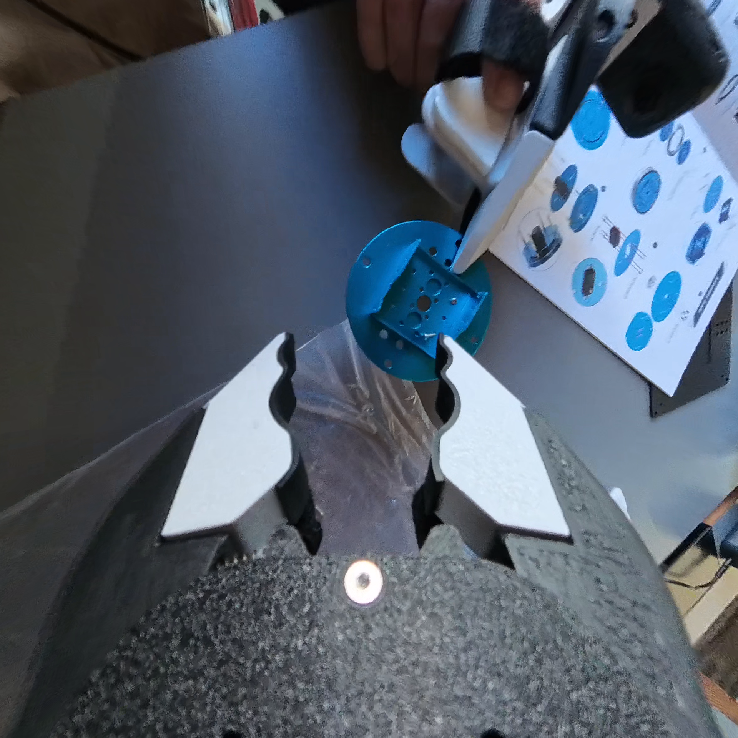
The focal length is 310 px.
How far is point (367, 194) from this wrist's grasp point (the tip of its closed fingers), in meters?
0.102

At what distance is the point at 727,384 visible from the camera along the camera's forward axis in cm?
35.1

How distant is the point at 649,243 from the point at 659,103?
0.459ft

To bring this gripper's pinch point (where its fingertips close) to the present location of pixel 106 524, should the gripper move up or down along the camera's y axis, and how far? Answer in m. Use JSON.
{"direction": "down", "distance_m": 0.046}

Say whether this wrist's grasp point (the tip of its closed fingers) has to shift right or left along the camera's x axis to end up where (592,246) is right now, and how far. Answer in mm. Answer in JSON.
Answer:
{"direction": "right", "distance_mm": 187}

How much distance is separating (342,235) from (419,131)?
0.067 m

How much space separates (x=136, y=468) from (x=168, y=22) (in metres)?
0.281

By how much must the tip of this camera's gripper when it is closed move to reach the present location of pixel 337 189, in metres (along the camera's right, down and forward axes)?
(-0.018, -0.093, 0.035)

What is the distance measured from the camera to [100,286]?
6.12 inches

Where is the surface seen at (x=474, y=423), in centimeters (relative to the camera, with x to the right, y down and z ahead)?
(2.9, 1.5, 8.5)

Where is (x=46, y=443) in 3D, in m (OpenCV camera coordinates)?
(-0.163, 0.038, 0.156)

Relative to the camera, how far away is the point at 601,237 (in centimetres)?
25.9

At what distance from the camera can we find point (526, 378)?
0.255 m

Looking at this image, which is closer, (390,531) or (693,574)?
(390,531)

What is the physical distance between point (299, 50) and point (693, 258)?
0.380 metres

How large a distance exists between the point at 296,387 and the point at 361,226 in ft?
0.357

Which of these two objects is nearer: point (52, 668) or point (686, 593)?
point (52, 668)

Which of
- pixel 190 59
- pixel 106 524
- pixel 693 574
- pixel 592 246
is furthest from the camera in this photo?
pixel 693 574

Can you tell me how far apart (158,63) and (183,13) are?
10.2 centimetres

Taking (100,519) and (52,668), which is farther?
(100,519)

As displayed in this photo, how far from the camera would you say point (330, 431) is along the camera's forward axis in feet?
0.673

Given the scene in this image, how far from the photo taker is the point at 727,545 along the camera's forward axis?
39.1 centimetres

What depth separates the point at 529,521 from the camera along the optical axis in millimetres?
62

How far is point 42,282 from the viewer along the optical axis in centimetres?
14.8

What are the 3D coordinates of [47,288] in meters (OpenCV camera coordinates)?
(-0.155, -0.039, 0.149)

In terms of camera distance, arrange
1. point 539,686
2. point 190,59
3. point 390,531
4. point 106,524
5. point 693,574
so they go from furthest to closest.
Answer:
1. point 693,574
2. point 390,531
3. point 190,59
4. point 106,524
5. point 539,686

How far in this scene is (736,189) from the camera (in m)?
0.302
